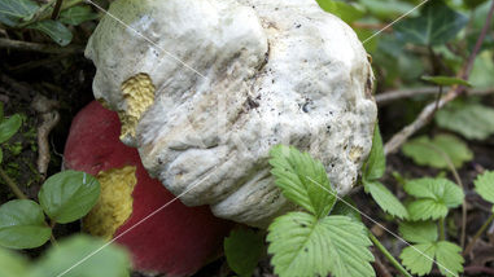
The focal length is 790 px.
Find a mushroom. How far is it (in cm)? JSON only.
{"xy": [234, 89], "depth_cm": 36.4}
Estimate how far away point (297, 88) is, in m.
0.369
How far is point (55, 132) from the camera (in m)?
0.439
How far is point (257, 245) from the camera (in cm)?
40.5
